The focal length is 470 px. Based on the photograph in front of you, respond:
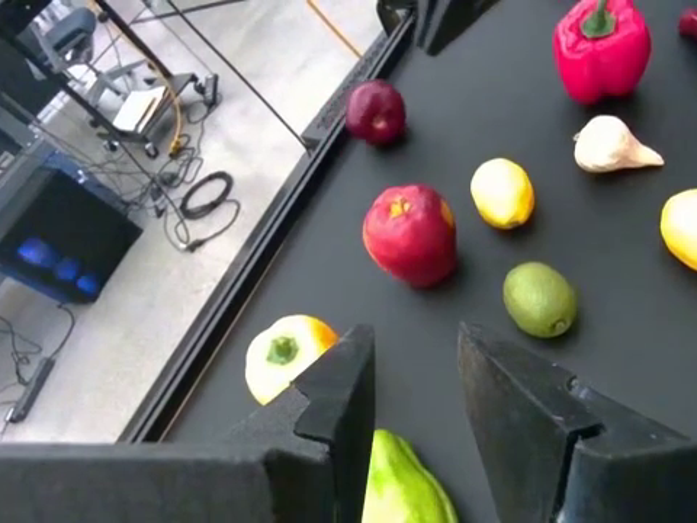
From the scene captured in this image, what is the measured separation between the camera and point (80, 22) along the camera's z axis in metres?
3.287

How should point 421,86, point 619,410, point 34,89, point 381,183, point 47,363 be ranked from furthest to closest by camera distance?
point 34,89 → point 47,363 → point 421,86 → point 381,183 → point 619,410

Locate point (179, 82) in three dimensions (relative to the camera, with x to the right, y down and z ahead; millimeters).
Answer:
(-1067, -1136, 3027)

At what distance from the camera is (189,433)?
463mm

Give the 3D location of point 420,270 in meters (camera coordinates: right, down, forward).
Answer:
(0.059, 0.008, 0.380)

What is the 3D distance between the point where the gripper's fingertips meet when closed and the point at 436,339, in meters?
0.289

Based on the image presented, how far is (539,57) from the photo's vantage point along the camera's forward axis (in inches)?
19.99

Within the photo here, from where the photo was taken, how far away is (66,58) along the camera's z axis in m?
3.326

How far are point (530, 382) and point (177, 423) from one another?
0.475 meters

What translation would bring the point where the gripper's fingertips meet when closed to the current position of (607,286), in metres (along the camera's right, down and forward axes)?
(0.179, -0.001, 0.234)

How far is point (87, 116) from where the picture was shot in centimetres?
319.2

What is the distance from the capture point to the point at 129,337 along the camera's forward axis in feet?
6.758

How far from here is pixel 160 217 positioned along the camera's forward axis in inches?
98.04

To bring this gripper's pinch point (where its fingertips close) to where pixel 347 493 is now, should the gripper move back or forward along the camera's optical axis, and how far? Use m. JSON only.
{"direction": "back", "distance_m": 0.040}

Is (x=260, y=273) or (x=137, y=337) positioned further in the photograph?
(x=137, y=337)

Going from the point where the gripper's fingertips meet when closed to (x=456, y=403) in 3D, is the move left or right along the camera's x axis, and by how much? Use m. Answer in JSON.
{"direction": "right", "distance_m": 0.067}

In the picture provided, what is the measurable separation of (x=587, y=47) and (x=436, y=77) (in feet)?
0.699

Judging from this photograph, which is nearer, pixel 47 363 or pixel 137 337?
pixel 137 337

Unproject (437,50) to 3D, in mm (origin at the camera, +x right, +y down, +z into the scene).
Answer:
(67, -158, 350)

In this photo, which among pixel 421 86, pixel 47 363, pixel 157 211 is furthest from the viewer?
pixel 157 211

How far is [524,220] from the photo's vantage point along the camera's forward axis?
0.390 meters

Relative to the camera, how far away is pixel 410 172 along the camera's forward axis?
1.674 ft

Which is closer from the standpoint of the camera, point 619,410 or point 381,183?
point 619,410

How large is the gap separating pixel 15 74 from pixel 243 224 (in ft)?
7.051

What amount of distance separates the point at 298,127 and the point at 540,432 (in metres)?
2.364

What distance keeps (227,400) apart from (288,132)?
2.033 meters

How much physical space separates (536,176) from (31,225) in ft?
7.514
